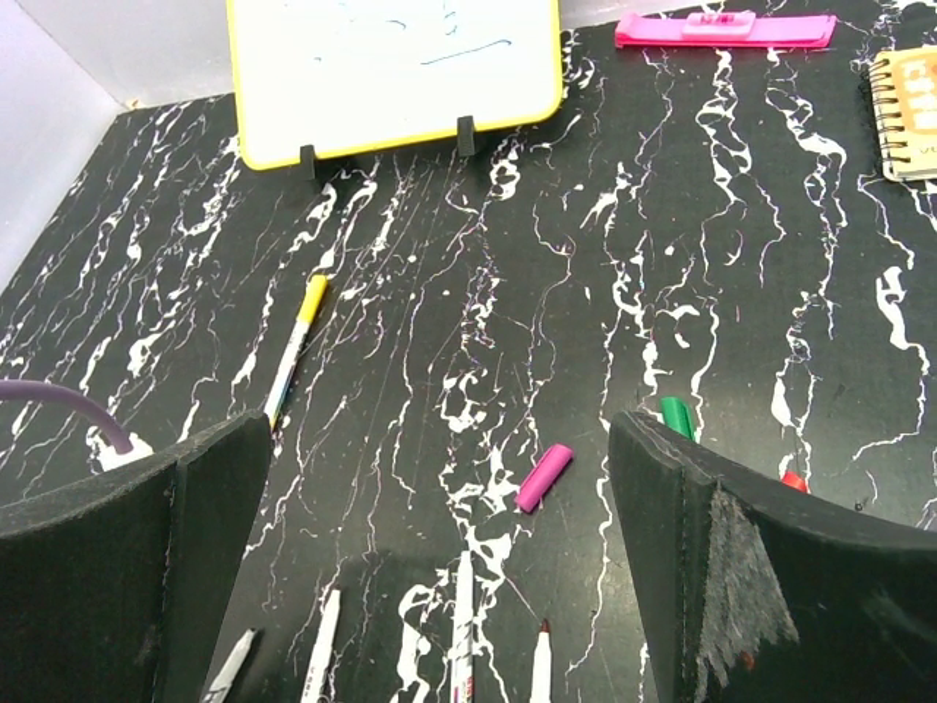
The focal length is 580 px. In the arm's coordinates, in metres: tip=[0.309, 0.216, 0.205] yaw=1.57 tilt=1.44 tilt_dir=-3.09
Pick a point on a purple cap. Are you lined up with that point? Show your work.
Purple cap: at (548, 469)
Where the gripper would land if lowered straight down: (577, 566)
Offset right in the picture: about -0.009 m
Offset up in the picture: about 0.051 m
Picture right, in the arm's axes = (cos(yaw), sin(yaw)) = (cos(1.57), sin(1.57)) = (0.001, 1.000)
Picture up, in the arm's axes = (-sin(yaw), cos(yaw)) = (-1.000, 0.001)
Move = offset right * picture right + offset up * picture up = -0.009 * (0.001, 1.000) + 0.051 * (-1.000, 0.001) = (-0.051, -0.009) m
Goal = tip + move = (0.309, 0.216) + (-0.051, -0.009) = (0.258, 0.207) m
Length of the move = sqrt((-0.051)^2 + (-0.009)^2) = 0.052 m
Lined up (within 0.02 m)? 0.052 >= 0.02, so no
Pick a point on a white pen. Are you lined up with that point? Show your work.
White pen: at (319, 658)
Where the gripper would land if lowered straight down: (577, 566)
Offset right in the picture: about -0.144 m
Offset up in the picture: about -0.039 m
Picture right, in the arm's axes = (cos(yaw), sin(yaw)) = (cos(1.57), sin(1.57)) = (0.001, 1.000)
Picture up, in the arm's axes = (-sin(yaw), cos(yaw)) = (-1.000, 0.001)
Move = offset right * picture right + offset up * picture up = -0.144 * (0.001, 1.000) + (-0.039) * (-1.000, 0.001) = (0.039, -0.144) m
Goal = tip + move = (0.309, 0.216) + (0.039, -0.144) = (0.348, 0.072) m
Length of the move = sqrt(0.039^2 + (-0.144)^2) = 0.149 m
Lined up (within 0.02 m)? 0.149 >= 0.02, so no
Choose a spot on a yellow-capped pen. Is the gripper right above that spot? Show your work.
Yellow-capped pen: at (316, 284)
Where the gripper would land if lowered straight down: (577, 566)
Offset right in the picture: about -0.177 m
Offset up in the picture: about 0.222 m
Picture right, in the arm's axes = (cos(yaw), sin(yaw)) = (cos(1.57), sin(1.57)) = (0.001, 1.000)
Picture up, in the arm's axes = (-sin(yaw), cos(yaw)) = (-1.000, 0.001)
Move = offset right * picture right + offset up * picture up = -0.177 * (0.001, 1.000) + 0.222 * (-1.000, 0.001) = (-0.222, -0.177) m
Goal = tip + move = (0.309, 0.216) + (-0.222, -0.177) = (0.087, 0.039) m
Length of the move = sqrt((-0.222)^2 + (-0.177)^2) = 0.284 m
Lined up (within 0.02 m)? 0.284 >= 0.02, so no
